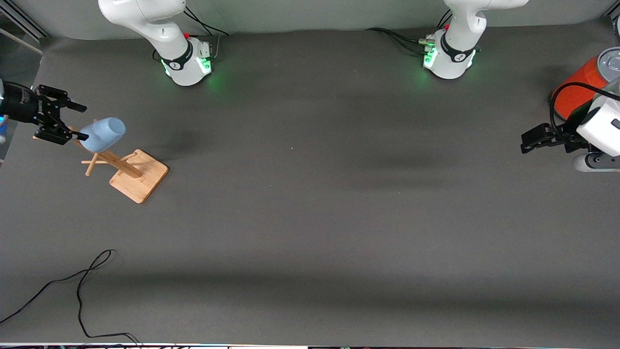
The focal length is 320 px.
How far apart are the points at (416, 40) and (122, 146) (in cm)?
121.3
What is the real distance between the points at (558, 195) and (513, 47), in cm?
61.7
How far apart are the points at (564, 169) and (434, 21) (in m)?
0.75
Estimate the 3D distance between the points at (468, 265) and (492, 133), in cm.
48.8
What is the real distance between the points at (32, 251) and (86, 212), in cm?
20.5
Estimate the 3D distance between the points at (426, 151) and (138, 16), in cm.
102.8
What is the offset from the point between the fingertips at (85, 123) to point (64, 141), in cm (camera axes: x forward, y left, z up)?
-7.2, -0.2, -5.3
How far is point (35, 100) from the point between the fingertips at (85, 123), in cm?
12.5
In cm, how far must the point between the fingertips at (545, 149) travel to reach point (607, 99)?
21.8
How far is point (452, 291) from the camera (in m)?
0.96
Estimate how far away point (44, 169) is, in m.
1.17
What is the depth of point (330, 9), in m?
1.25
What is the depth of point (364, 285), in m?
0.98
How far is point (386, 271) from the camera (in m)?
0.99
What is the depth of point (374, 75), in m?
1.24
